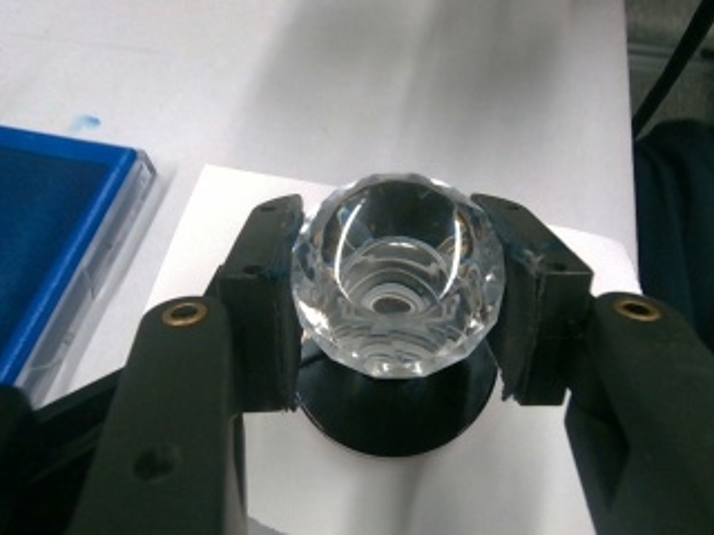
> Which one is closer to the lens, the spot at pixel 465,435 or the spot at pixel 427,404, in this image?
the spot at pixel 427,404
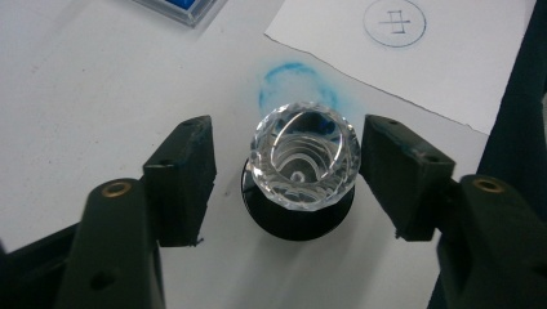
> Which one is closer to the lens, the spot at pixel 235,291 or the spot at pixel 214,67, in this image?
the spot at pixel 235,291
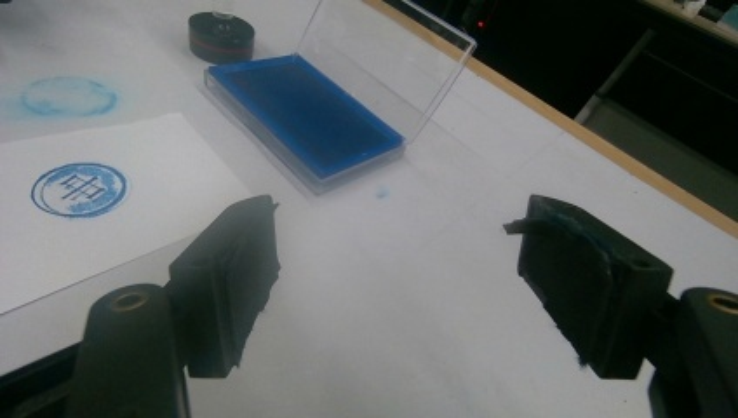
> Which one is closer to the lens, the lid at 392,56 or the spot at pixel 201,343, in this image?
the spot at pixel 201,343
